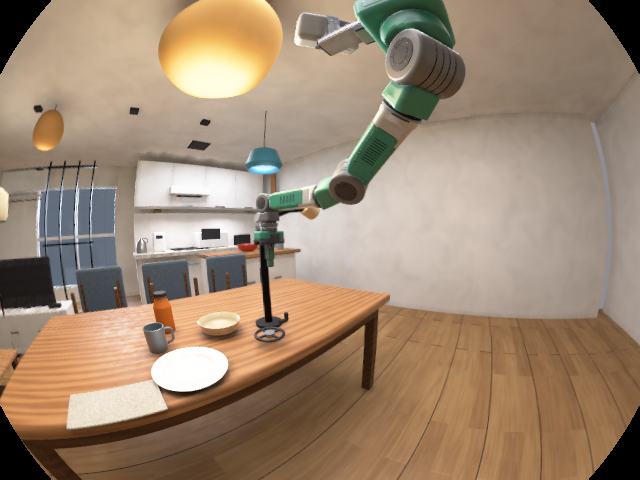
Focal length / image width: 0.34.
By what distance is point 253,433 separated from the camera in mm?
876

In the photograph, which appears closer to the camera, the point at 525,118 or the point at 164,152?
the point at 525,118

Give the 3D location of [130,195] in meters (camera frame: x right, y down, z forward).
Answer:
(-3.872, -0.909, 3.176)

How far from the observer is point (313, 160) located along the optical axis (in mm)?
3944

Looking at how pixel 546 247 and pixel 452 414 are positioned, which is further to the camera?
pixel 546 247

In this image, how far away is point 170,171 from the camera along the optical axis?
3.14 meters

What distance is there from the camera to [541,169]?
1565 mm

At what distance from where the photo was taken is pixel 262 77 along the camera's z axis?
38.70 inches

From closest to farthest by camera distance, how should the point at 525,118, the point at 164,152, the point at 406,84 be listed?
the point at 406,84
the point at 525,118
the point at 164,152

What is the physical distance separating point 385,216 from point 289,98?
6.827 feet

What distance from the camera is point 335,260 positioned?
147.25 inches

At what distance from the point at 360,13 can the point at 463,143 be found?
111.38 inches

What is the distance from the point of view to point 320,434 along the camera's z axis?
90.2 centimetres

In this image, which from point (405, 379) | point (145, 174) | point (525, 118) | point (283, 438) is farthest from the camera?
point (145, 174)

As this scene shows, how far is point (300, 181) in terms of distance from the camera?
419.2 centimetres

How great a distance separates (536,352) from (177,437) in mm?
2904

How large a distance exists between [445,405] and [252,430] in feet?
4.07

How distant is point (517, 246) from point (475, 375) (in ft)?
5.61

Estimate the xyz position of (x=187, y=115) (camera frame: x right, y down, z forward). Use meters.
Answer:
(-1.654, -1.554, 2.044)

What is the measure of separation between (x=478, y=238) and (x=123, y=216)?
603.6 centimetres

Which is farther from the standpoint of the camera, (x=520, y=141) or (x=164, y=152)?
(x=164, y=152)

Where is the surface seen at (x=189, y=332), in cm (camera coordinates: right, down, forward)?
(-56.4, 40.0, 76.2)

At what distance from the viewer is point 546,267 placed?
1.60 metres
